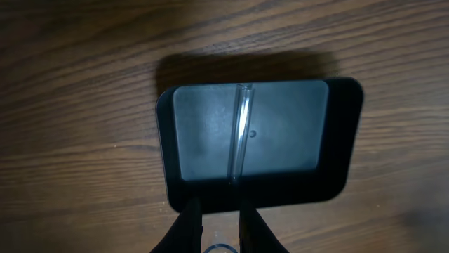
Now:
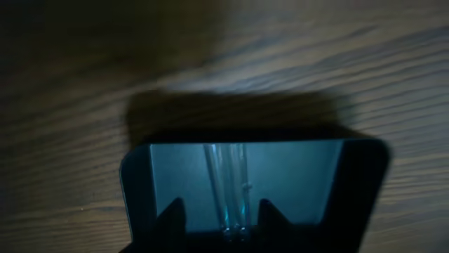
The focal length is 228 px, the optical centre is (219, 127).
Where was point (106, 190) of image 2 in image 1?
[136, 129]
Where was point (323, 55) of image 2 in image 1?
[312, 17]
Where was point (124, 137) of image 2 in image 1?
[153, 81]
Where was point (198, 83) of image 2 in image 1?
[215, 37]
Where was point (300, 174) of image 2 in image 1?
[296, 120]
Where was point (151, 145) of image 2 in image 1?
[176, 90]
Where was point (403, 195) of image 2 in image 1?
[383, 145]
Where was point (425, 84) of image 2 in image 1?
[395, 44]
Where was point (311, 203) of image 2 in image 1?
[306, 147]
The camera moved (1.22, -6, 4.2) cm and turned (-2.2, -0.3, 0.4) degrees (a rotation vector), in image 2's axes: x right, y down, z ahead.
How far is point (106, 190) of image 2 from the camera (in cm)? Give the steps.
Same point in image 1: (136, 129)
Lens distortion: small
With the camera's turn undone = (136, 129) rotated by (2.2, 0.3, -0.4) degrees = (137, 121)
Parallax in y = 121 − 190 = -69 px
Pixels from centre = 121 − 127 = -6 px
Depth = (focal length × move down − pixels from centre × move ahead) / parallax = (228 × (-6) − (-6) × 4.2) / (-69) = (-1368 − (-25.2)) / (-69) = -1342.8 / (-69) = 19.5 cm
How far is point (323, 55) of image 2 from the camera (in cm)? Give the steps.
Same point in image 1: (312, 17)
Lens distortion: small
With the camera's turn undone = (312, 17) rotated by (2.2, 0.3, -0.4) degrees = (314, 5)
Parallax in y = 5 − 55 = -50 px
Pixels from centre = 5 − 127 = -122 px
Depth = (focal length × move down − pixels from centre × move ahead) / parallax = (228 × (-6) − (-122) × 4.2) / (-50) = (-1368 − (-512.4)) / (-50) = -855.6 / (-50) = 17.1 cm
